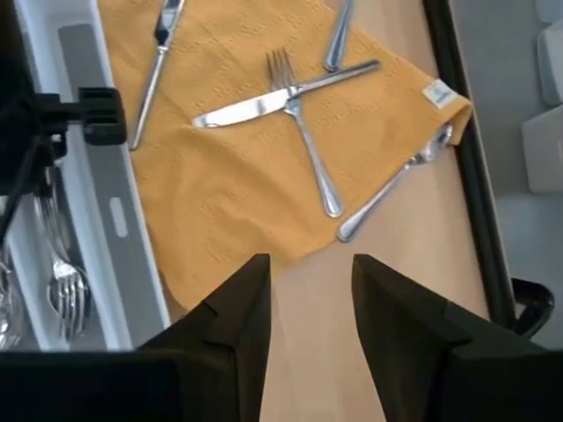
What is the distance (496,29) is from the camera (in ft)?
4.638

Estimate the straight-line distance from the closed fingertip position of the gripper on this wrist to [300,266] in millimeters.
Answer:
315

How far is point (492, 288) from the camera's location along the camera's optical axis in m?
0.442

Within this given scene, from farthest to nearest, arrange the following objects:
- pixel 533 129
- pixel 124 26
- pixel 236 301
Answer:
pixel 533 129 > pixel 124 26 > pixel 236 301

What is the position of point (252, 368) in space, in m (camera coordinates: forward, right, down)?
(0.074, -0.006, 0.031)

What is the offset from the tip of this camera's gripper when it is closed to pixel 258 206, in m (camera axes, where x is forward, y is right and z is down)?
(0.302, -0.034, -0.023)

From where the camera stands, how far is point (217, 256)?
1.324 ft

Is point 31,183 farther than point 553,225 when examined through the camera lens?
No

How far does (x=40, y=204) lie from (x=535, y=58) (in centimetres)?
169.8

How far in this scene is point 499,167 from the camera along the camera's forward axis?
1391 mm

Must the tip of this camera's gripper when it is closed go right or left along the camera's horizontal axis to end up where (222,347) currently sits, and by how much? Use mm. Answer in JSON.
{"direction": "left", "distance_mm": 18}

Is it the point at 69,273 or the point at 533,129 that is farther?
the point at 533,129

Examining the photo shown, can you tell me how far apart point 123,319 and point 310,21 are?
0.383 meters

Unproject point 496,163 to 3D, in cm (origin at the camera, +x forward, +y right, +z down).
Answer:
(139.1, 78.8, -17.4)

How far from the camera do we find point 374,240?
0.433m

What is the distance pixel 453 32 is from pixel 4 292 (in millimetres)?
552

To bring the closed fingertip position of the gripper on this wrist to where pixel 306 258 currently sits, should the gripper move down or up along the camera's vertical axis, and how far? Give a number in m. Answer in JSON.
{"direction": "down", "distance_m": 0.034}

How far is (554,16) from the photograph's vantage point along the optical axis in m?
1.378

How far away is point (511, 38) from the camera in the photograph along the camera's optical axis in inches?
55.94

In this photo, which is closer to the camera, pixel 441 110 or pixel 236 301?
pixel 236 301

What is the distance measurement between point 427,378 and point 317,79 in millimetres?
402

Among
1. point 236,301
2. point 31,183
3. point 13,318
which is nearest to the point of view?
point 236,301

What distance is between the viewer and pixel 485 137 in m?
1.389

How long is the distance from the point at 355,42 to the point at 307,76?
0.071m

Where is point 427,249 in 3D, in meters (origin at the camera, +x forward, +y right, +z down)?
(0.441, 0.169, 0.044)

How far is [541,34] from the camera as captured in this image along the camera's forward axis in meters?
1.412

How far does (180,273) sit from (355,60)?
1.012ft
